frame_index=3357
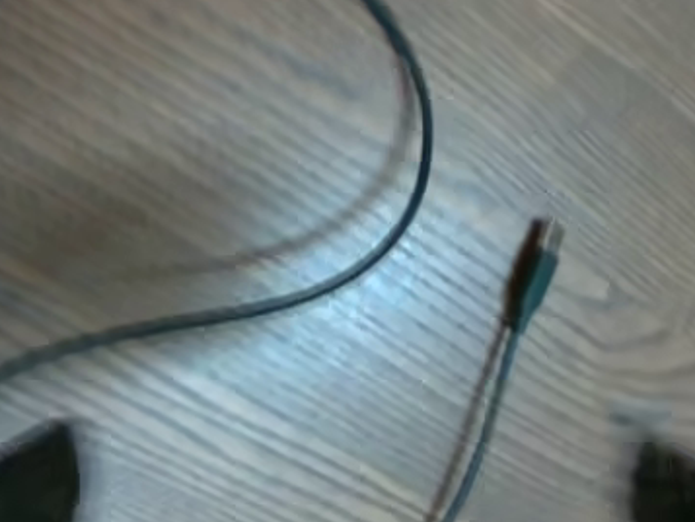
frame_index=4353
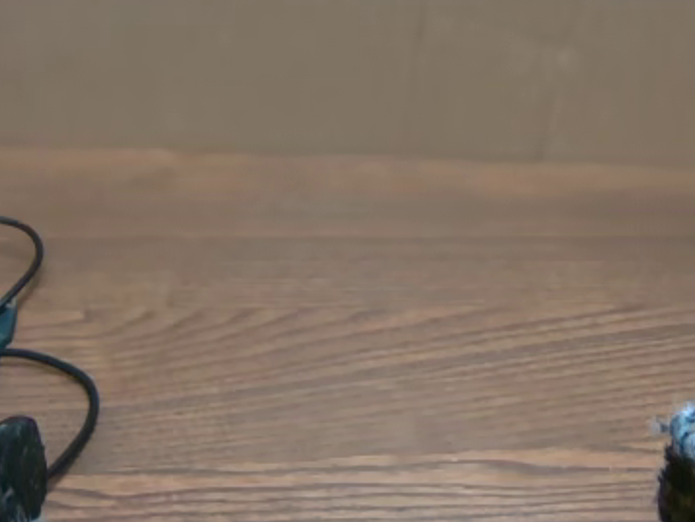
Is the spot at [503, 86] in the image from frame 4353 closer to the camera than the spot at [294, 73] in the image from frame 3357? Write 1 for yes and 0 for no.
0
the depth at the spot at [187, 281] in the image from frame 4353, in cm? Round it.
42 cm
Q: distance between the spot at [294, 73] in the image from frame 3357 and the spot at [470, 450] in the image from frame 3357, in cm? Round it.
17 cm
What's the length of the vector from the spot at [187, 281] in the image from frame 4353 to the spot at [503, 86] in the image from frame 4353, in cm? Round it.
37 cm
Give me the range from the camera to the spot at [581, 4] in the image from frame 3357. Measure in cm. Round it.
27 cm
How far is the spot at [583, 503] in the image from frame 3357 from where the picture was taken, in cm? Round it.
29 cm
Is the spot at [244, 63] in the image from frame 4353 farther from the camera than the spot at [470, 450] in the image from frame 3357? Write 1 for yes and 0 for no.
1
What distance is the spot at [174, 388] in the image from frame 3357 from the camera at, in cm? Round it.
24 cm
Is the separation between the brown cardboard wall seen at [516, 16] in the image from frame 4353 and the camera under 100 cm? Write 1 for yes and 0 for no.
1
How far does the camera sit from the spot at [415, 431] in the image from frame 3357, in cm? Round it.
27 cm
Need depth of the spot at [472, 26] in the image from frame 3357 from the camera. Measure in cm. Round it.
26 cm
